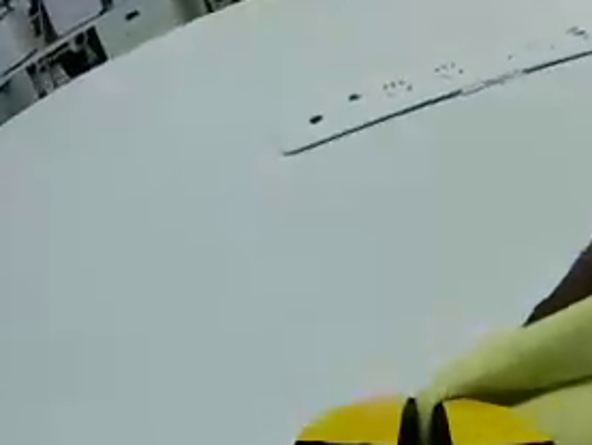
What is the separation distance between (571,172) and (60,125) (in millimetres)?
647

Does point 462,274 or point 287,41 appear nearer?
point 462,274

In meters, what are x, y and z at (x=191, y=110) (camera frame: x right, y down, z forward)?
(-0.105, -0.105, 0.421)

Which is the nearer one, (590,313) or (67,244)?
(590,313)

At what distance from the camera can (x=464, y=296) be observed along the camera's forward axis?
17.7 centimetres

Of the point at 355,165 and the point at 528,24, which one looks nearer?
the point at 355,165

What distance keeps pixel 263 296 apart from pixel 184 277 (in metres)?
0.06

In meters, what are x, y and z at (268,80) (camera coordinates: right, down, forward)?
(-0.030, -0.131, 0.409)

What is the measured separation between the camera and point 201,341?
20.6 centimetres

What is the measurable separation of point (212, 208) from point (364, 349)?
147mm

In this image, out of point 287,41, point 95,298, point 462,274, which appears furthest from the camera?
point 287,41

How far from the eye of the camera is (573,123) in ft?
0.74

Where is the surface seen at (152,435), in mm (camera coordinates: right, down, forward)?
(-68, 91, 177)

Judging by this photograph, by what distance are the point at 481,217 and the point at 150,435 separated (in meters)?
0.19

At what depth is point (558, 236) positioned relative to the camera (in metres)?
0.18

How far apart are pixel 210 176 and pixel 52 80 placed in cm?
266.4

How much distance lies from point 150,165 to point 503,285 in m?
0.29

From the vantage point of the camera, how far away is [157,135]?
0.41 m

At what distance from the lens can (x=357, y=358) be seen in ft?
0.56

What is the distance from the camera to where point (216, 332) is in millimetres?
207

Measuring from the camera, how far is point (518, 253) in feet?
0.59

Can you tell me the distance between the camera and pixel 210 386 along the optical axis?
0.611ft

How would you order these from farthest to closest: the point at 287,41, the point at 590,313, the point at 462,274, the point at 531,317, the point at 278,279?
the point at 287,41, the point at 278,279, the point at 462,274, the point at 531,317, the point at 590,313
